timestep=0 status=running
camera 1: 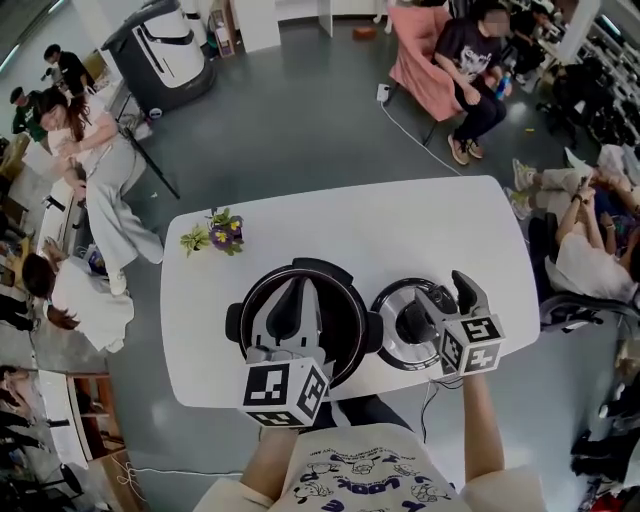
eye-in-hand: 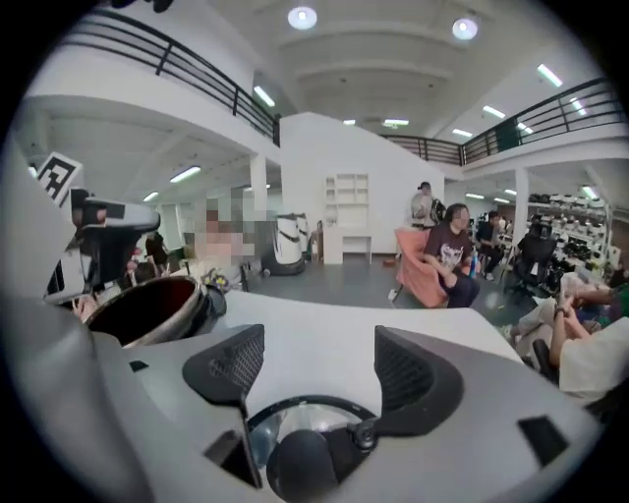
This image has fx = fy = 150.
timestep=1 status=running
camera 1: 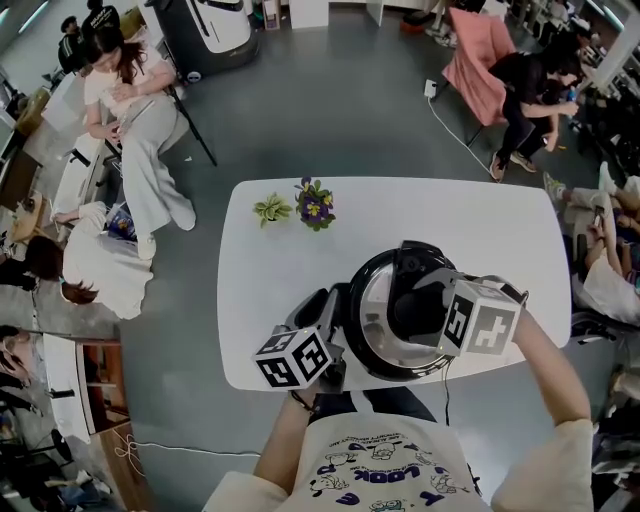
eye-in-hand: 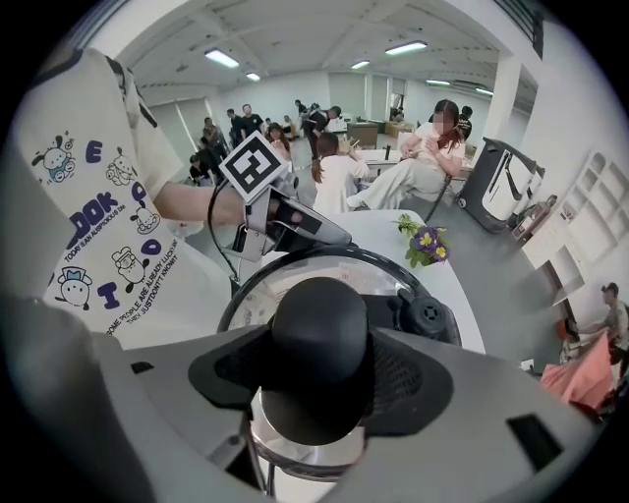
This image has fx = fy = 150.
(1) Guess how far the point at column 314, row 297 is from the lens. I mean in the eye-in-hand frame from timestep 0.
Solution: around 1.95 m
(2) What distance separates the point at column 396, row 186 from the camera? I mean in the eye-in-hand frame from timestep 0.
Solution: around 2.97 m
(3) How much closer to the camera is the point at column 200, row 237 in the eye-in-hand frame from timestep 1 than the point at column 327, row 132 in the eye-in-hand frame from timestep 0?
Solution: 0.99 m
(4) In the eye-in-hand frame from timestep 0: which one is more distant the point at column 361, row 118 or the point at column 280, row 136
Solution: the point at column 361, row 118
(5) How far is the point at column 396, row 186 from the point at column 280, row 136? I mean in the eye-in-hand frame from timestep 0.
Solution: around 3.14 m
